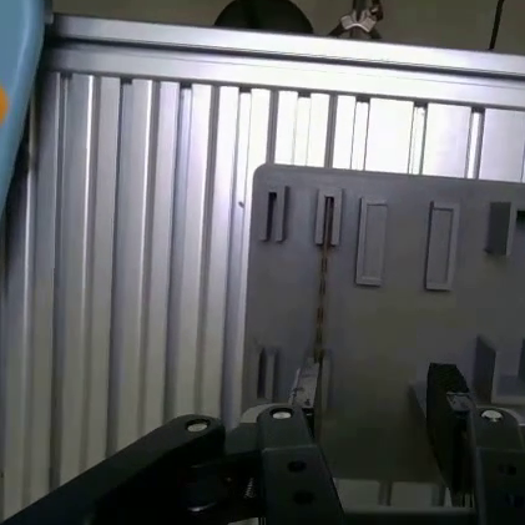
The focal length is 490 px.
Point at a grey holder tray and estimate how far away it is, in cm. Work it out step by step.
Location: (440, 260)
Opposite edges: (391, 478), (413, 176)
Apparent span = √((413 − 391)² + (478 − 176)²) = 303 px
True span ≈ 21.3 cm
Distance from the camera = focal length × true span ÷ apparent span = 490 × 21.3 ÷ 303 = 34.4 cm
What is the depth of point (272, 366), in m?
0.318
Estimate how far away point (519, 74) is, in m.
0.331
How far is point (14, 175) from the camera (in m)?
0.331
